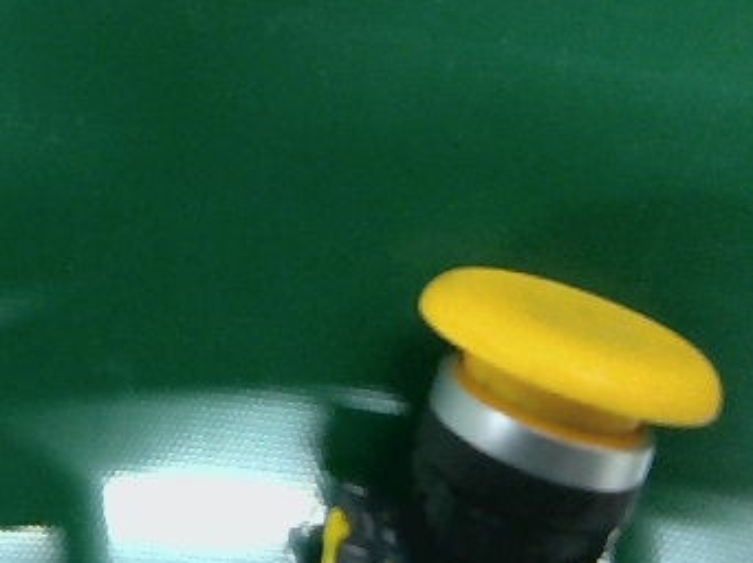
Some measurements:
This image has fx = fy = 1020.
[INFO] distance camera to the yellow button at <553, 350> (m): 0.126
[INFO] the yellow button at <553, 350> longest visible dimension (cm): 3.8
